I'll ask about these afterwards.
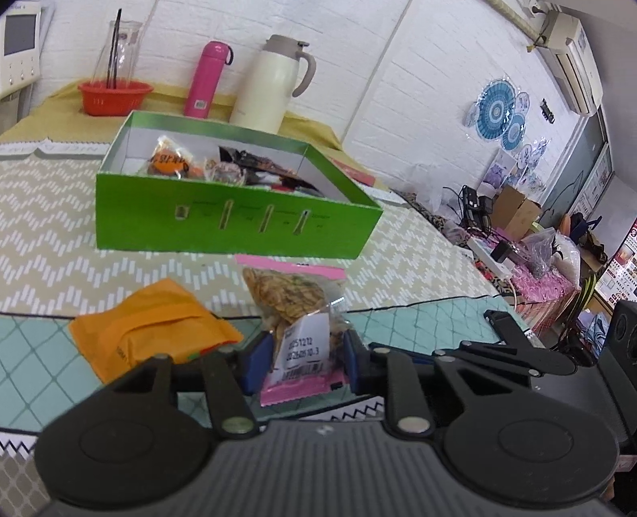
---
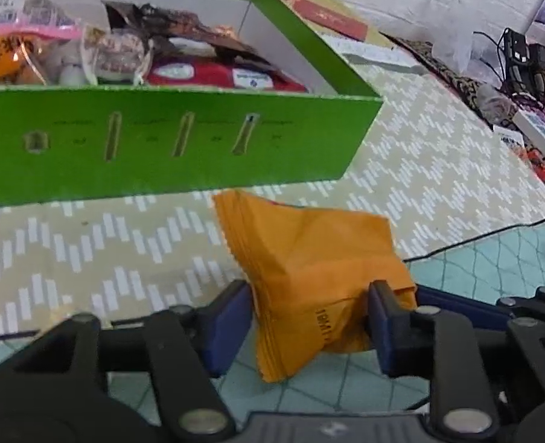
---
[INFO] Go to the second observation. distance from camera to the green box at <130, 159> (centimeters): 22
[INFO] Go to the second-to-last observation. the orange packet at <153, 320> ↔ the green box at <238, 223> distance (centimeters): 12
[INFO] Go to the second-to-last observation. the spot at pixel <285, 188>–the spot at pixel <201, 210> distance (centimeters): 14
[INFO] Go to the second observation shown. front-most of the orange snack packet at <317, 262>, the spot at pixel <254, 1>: orange snack packet at <317, 262>
